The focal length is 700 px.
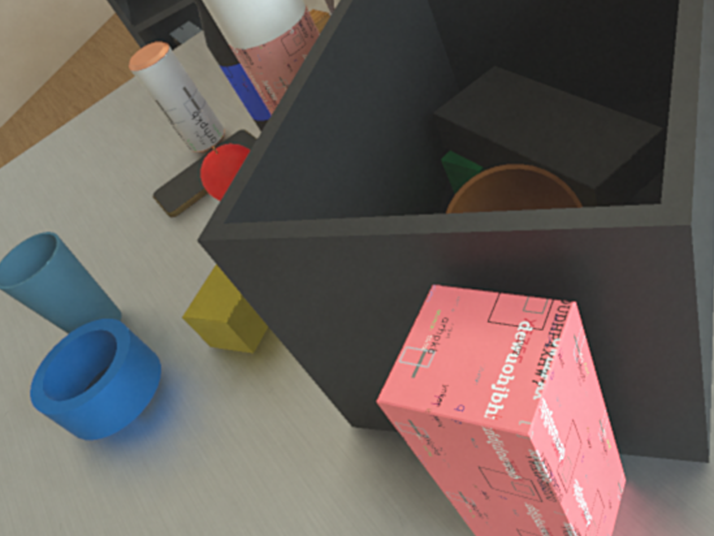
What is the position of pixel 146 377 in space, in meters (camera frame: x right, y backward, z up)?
(-0.191, -0.656, -0.101)

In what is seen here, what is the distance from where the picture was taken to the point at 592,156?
0.512 m

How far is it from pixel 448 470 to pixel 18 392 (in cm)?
55.8

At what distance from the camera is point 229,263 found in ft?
1.346

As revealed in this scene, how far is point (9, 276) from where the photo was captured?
71.3 centimetres

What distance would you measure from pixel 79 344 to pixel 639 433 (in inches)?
20.35

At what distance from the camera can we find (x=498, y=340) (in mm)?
309

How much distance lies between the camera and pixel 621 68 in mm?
635

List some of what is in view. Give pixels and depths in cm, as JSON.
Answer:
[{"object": "can", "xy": [177, 96], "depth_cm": 86.7}, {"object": "box", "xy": [511, 424], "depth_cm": 27.9}]

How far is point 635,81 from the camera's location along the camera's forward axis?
2.100 feet

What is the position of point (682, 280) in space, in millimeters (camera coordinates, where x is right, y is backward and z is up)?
(145, -298, -6)

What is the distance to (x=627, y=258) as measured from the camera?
0.980 feet

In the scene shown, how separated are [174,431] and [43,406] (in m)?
0.119

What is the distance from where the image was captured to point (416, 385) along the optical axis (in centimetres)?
31.1
